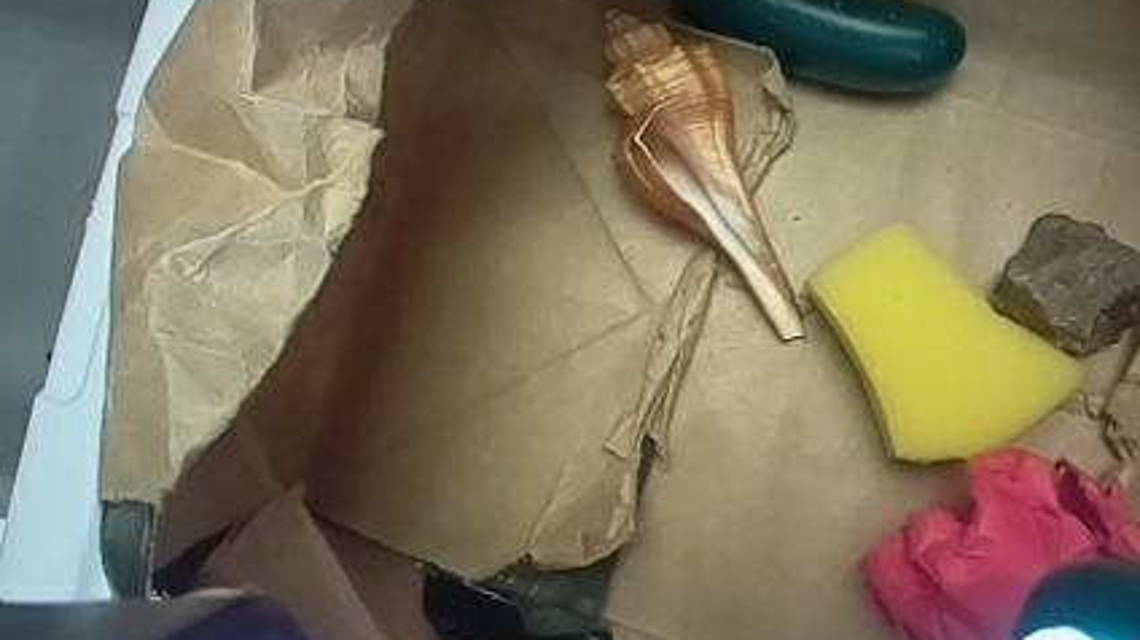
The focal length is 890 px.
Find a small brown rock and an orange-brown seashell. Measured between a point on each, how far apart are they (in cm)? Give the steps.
Small brown rock: pixel (1076, 283), depth ≈ 18.6 cm
Orange-brown seashell: pixel (695, 165), depth ≈ 20.6 cm
Gap in the image plane ≈ 8.5 cm
Depth gap = 20.6 − 18.6 = 2.0 cm
Total distance = √(gap in the image plane² + depth gap²) = √(8.5² + 2.0²) = 8.7 cm
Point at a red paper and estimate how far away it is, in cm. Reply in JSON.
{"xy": [990, 549], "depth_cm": 16.9}
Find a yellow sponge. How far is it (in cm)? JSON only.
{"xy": [934, 342], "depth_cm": 18.9}
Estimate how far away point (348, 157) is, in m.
0.135
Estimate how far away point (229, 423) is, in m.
0.117
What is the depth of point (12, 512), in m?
0.243
